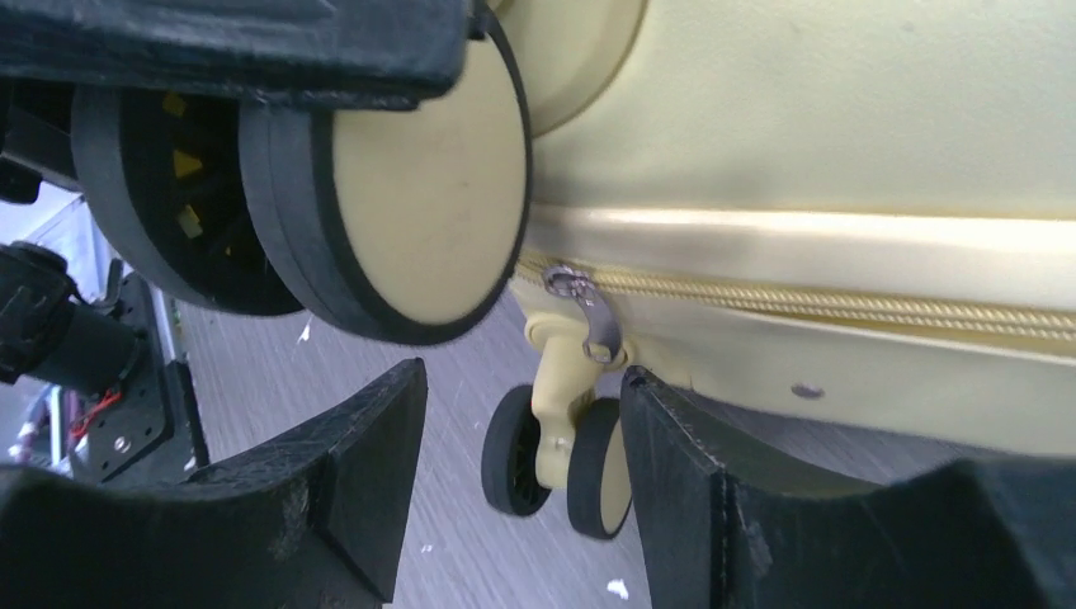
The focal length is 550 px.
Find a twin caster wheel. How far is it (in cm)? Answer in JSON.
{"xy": [282, 209], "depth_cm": 6.6}
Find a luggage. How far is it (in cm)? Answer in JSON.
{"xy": [876, 209], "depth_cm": 11.2}
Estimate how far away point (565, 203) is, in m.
0.125
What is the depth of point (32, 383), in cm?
49.4
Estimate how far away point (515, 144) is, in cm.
9.3
